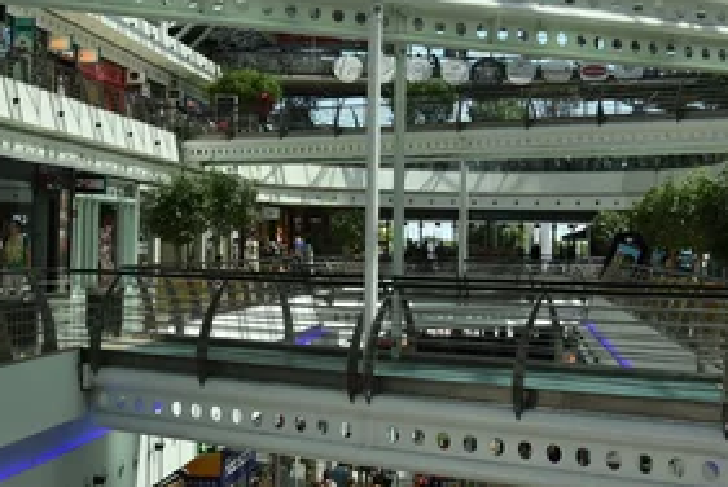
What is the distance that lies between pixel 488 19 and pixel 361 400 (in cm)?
424

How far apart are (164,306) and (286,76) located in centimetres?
6043

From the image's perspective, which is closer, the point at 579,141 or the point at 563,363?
the point at 563,363

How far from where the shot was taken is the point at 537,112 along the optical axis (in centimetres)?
5001

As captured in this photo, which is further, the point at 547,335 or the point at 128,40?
the point at 128,40

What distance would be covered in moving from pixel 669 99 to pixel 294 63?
33.6 metres

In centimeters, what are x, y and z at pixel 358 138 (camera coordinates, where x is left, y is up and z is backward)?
(19, 399, -5101)

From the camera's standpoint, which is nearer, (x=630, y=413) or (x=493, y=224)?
(x=630, y=413)

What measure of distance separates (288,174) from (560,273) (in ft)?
70.8

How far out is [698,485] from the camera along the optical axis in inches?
470

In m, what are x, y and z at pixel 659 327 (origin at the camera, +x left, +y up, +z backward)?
(-3.18, -0.90, -14.55)

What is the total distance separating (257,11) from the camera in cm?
1379

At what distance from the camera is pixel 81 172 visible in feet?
125

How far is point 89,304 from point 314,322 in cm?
283

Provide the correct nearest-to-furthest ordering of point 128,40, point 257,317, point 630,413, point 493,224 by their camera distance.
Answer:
1. point 630,413
2. point 257,317
3. point 128,40
4. point 493,224

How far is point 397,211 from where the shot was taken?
15905mm

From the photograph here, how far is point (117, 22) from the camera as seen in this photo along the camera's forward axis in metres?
45.1

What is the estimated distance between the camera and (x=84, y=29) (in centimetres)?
4243

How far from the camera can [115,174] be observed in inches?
1645

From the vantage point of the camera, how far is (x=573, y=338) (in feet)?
50.1

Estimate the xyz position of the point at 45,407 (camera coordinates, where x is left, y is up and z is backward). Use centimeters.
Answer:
(346, -178, -1483)

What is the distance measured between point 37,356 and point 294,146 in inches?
1441

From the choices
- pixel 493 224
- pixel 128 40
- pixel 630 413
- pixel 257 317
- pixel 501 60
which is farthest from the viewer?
pixel 493 224
